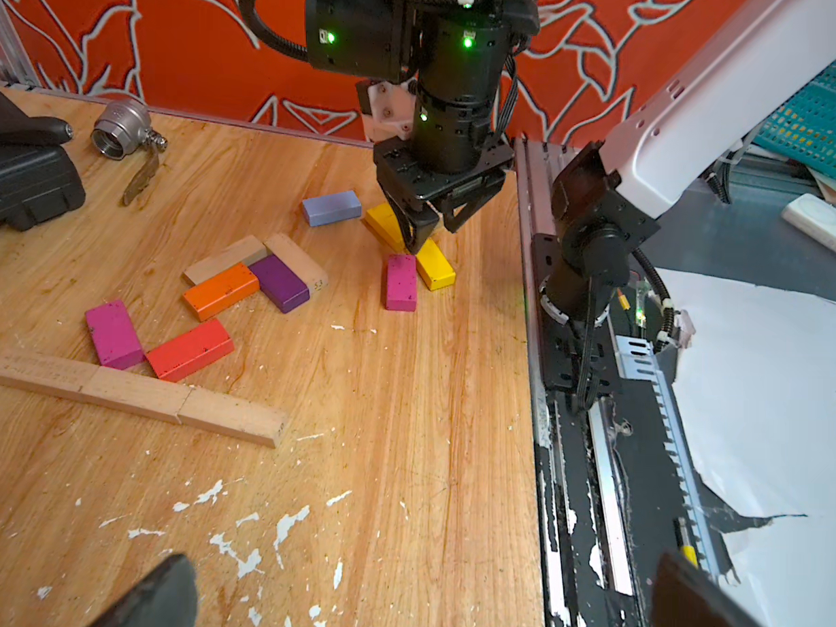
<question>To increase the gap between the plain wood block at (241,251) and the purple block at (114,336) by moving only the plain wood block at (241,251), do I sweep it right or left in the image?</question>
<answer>right</answer>
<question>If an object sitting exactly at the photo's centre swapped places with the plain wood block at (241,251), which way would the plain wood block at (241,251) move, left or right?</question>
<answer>right</answer>
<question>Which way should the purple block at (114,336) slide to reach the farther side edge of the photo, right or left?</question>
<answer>right</answer>
